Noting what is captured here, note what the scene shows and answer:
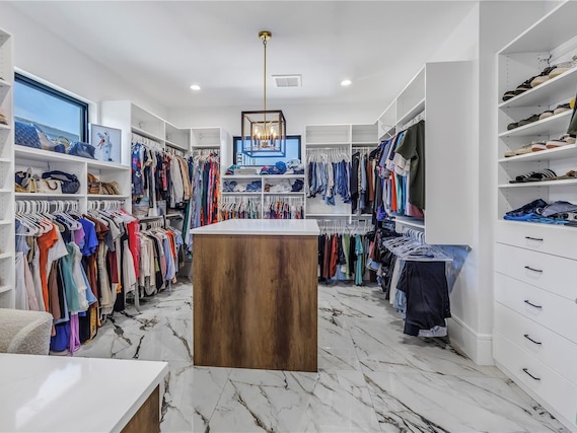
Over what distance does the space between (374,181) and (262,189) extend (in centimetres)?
165

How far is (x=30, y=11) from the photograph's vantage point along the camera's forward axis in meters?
2.49

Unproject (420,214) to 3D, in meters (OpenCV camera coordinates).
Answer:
(1.16, -0.02, 2.75)

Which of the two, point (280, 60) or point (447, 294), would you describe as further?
point (280, 60)

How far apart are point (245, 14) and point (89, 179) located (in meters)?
2.15

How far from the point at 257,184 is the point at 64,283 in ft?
9.73

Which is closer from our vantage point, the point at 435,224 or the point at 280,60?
the point at 435,224

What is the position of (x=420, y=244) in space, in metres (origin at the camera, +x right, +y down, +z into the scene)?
(1.23, 0.27, 2.91)

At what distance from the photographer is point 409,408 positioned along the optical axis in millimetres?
1853

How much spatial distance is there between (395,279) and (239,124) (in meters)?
3.48

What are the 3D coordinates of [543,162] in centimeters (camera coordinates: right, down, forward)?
(183, -39, 227)

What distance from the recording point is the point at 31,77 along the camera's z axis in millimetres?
2657

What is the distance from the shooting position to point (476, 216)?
2.46 metres

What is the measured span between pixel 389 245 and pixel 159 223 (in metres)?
2.99

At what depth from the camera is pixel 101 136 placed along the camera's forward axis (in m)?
3.34

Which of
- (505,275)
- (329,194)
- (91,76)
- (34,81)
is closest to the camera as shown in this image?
(505,275)

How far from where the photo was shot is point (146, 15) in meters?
2.59

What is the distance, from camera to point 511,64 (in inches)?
90.7

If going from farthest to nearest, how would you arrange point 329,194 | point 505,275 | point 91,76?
point 329,194
point 91,76
point 505,275

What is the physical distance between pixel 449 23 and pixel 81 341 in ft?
13.8

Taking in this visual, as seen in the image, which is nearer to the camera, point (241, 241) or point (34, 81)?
point (241, 241)

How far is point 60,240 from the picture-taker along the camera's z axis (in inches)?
89.5

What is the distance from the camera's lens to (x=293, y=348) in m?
2.22
